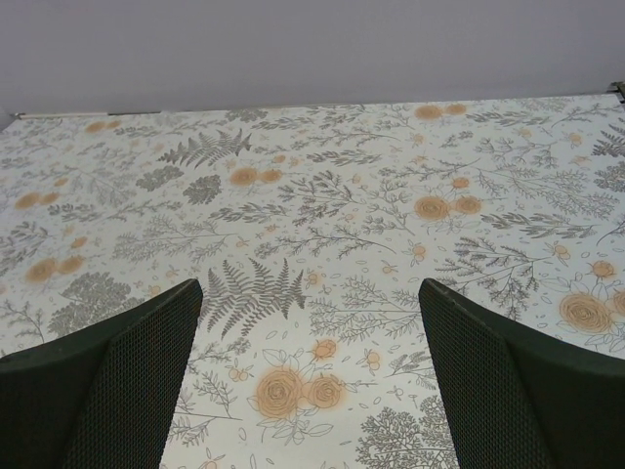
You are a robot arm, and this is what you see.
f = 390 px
The surface at (317, 439) vs the surface at (325, 141): is the first one farther from the camera? Answer: No.
Q: distance between the surface at (45, 208) and the surface at (325, 141)? Answer: 437 mm.
camera to the surface at (89, 225) distance pls Answer: 533 mm.
depth from camera for the surface at (389, 201) Answer: 464 mm.
How far into the scene is the surface at (45, 208), counting from the camera? Answer: 578 mm.
What distance separates the surface at (458, 402) from the camera? Answer: 111 mm.
How far is the surface at (215, 84) from where the picture was taken? Answer: 683 mm.
Kindly provide the distance between the surface at (389, 201) and the surface at (215, 84). Answer: 415 mm.
